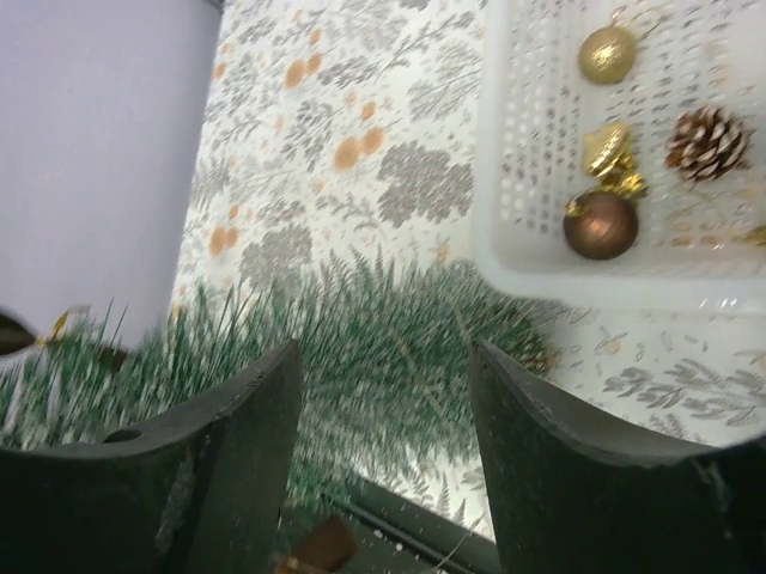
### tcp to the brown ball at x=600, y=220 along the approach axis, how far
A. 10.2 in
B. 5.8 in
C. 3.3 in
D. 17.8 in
B

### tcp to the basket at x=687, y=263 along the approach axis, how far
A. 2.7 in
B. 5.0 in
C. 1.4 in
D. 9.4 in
B

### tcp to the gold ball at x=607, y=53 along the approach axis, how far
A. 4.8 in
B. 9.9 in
B

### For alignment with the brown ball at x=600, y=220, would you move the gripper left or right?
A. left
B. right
B

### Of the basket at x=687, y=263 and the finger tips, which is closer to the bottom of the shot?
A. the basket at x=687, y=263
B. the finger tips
B

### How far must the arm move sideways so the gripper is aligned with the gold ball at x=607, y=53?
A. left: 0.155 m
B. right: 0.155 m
B

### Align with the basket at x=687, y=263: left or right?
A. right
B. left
A

